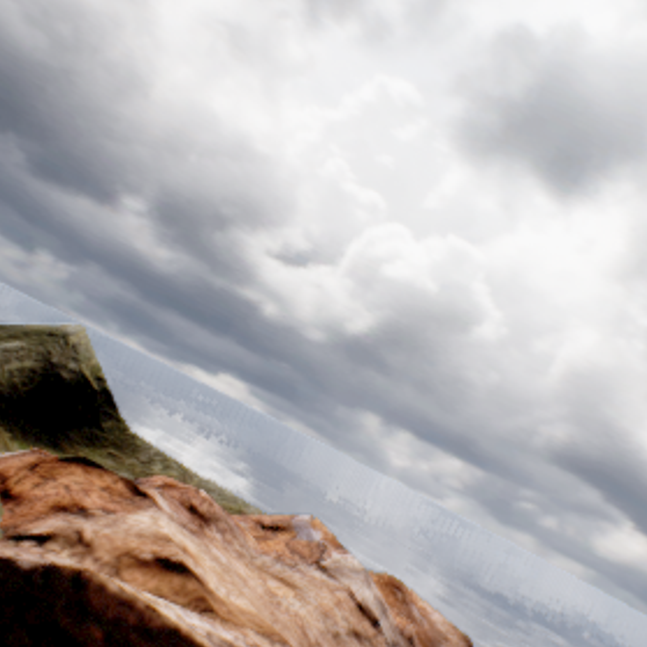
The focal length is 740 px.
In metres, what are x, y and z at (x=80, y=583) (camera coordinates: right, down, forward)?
(-3.93, 4.20, 11.67)

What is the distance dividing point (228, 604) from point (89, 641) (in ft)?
13.0

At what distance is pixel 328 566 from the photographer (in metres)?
23.0

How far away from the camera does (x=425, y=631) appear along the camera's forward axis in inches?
1125

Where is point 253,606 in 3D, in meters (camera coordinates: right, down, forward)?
(-1.57, 6.31, 16.29)

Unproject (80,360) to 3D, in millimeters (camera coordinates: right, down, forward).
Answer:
(-11020, 1757, 32875)

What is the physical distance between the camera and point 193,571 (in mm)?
14303

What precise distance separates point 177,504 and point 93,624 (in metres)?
7.84

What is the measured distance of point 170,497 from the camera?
19.2m

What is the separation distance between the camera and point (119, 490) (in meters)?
17.5

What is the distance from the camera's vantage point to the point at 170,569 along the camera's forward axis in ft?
45.7

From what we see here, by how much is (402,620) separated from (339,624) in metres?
7.14

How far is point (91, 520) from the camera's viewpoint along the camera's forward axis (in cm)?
1528

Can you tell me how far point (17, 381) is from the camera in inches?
1186

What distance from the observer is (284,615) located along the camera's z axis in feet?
58.9
